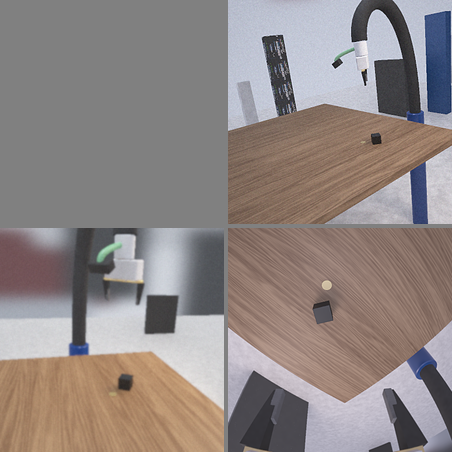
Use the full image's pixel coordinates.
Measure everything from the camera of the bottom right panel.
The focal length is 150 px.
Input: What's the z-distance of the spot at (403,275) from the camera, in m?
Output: 0.31 m
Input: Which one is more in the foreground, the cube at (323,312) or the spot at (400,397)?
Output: the cube at (323,312)
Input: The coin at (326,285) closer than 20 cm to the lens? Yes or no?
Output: no
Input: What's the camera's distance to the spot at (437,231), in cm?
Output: 25 cm
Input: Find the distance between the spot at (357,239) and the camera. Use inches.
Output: 11 in
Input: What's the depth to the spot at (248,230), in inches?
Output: 9 in
